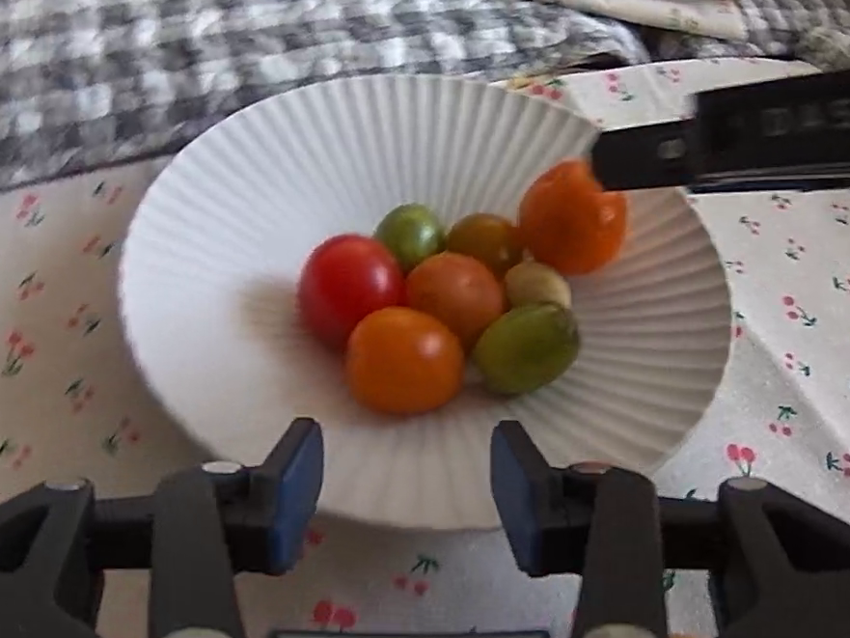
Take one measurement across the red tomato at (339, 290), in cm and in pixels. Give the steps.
True size: about 3.8 cm
Edges: (301, 320), (389, 253)
Apparent size = sqrt((389 - 301)^2 + (320 - 253)^2) = 111 px
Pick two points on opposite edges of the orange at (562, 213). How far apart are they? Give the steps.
True size: about 4.0 cm
Edges: (531, 186), (613, 258)
Apparent size = sqrt((613 - 531)^2 + (258 - 186)^2) = 109 px
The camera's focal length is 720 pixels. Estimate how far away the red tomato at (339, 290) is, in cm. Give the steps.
Depth = focal length * true size / apparent size = 720 * 3.8 / 111 = 24.6 cm
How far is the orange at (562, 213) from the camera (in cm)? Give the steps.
Depth = focal length * true size / apparent size = 720 * 4.0 / 109 = 26.4 cm
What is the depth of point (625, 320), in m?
0.254
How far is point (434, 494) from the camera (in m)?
0.188
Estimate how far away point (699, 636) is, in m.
0.189
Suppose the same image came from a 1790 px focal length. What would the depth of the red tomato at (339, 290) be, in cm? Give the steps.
Depth = focal length * true size / apparent size = 1790 * 3.8 / 111 = 61.3 cm
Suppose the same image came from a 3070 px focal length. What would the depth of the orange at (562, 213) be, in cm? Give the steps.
Depth = focal length * true size / apparent size = 3070 * 4.0 / 109 = 112.7 cm
